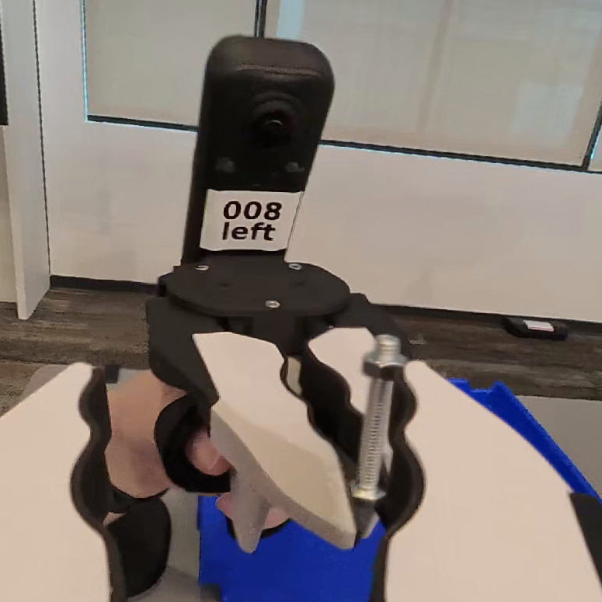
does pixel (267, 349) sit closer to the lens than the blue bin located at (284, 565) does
yes
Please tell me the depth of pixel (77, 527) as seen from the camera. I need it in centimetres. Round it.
About 8 centimetres from the camera.
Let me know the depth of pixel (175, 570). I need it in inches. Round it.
Around 18 inches.
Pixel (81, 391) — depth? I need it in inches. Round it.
4 inches from the camera.
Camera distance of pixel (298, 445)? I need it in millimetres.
Pixel (298, 445) sits about 163 millimetres away.
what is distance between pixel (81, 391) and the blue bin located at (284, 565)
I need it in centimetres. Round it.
I'd say 36 centimetres.
